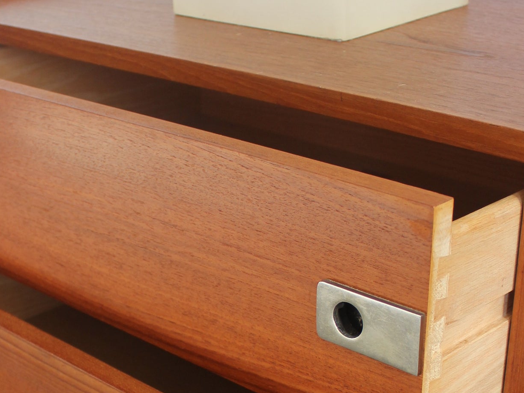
The depth at the recessed metal handle located at x=368, y=326 is 93.8 cm.
